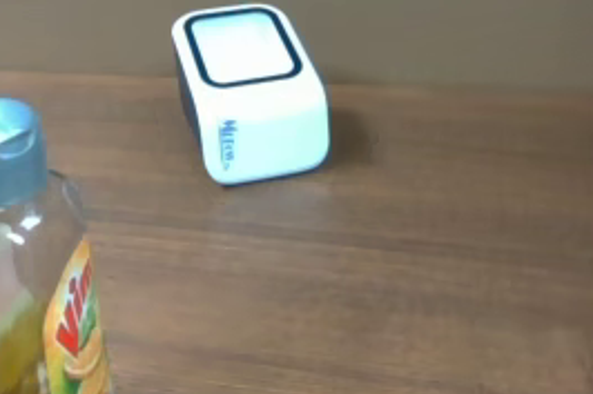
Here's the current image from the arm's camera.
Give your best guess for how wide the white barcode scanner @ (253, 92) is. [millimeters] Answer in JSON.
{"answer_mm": 94}

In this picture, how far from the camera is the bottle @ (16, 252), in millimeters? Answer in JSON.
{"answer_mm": 226}

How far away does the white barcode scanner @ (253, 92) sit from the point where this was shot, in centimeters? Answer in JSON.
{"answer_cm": 48.3}

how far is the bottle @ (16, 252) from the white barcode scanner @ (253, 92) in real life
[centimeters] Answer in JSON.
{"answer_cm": 27.2}

